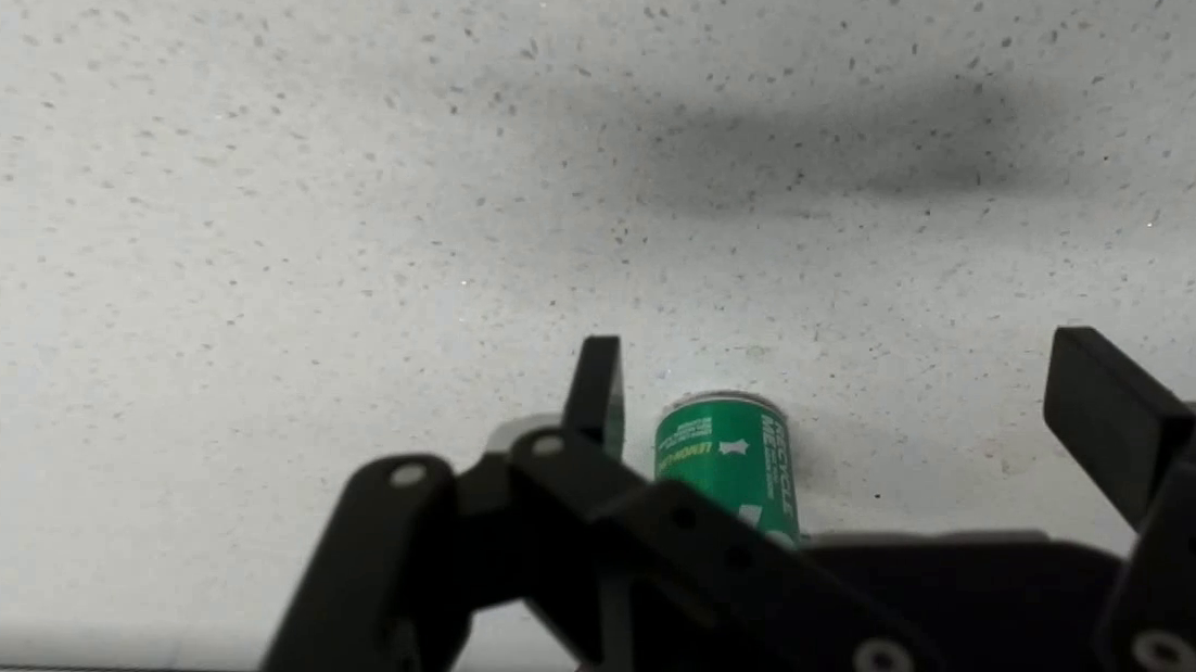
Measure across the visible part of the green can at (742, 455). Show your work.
Real size ≈ 5.9 cm
Edge pixels: (663, 414), (792, 481)
Apparent size = √((792 - 663)² + (481 - 414)²) = 145 px
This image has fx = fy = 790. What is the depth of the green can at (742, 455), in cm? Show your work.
Depth = focal length · real size / apparent size = 790 · 5.9 / 145 = 32.1 cm
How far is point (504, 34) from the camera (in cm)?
21.1
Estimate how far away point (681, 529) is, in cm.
8.9
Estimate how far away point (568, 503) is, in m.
0.10
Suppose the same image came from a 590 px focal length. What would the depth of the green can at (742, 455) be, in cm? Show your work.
Depth = focal length · real size / apparent size = 590 · 5.9 / 145 = 24.0 cm
